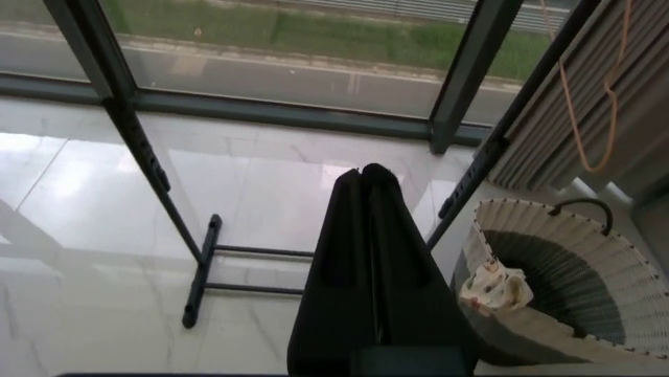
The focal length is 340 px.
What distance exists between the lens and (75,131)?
1521 mm

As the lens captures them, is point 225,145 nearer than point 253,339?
No

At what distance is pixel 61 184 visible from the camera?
1368 mm

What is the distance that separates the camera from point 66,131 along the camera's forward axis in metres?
1.516

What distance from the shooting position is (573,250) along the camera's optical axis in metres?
1.020

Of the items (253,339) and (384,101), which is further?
(384,101)

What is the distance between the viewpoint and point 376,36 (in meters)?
1.357

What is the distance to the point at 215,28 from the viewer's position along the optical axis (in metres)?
1.367

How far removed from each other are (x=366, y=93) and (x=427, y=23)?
0.397 metres

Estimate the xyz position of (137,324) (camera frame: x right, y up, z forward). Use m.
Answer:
(-0.623, -0.433, 1.115)

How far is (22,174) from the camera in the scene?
1.379 m

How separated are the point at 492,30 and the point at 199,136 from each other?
1.265m

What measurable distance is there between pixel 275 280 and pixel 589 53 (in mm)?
1302

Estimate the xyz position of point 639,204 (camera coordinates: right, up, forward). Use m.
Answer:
(1.409, -0.063, 1.546)

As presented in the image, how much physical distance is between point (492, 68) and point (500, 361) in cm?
109.3

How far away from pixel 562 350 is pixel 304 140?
3.993ft

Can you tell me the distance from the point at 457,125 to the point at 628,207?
0.890 m

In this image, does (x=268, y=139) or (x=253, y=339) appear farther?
(x=268, y=139)

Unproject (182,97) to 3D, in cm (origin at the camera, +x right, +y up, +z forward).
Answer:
(-69.1, 43.6, 161.5)

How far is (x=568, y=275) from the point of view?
1.066 m

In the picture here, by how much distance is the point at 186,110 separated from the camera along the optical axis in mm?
1608
